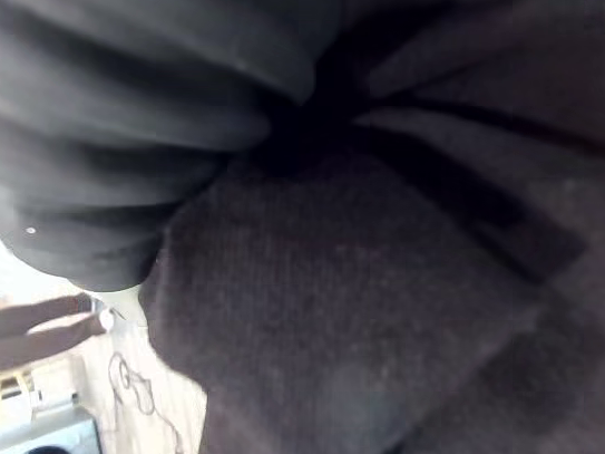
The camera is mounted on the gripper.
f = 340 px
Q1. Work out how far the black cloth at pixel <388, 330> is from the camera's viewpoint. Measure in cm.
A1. 6.0 cm

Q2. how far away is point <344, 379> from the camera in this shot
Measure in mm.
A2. 60 mm

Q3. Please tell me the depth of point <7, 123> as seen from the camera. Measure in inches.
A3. 1.5 in

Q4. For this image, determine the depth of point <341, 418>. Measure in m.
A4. 0.059 m

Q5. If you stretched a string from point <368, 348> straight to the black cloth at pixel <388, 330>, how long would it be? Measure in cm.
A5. 0.5 cm

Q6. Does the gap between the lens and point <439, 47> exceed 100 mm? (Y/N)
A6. N

